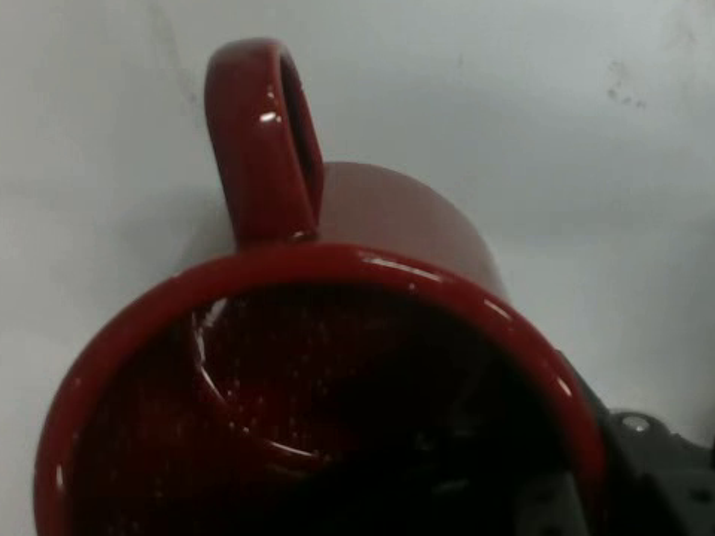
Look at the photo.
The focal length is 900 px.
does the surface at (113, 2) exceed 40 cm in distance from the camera no
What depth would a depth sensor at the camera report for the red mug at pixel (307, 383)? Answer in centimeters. approx. 19 cm
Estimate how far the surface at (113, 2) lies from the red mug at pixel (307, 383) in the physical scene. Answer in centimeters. approx. 14 cm
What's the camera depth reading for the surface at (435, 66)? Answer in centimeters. approx. 26 cm
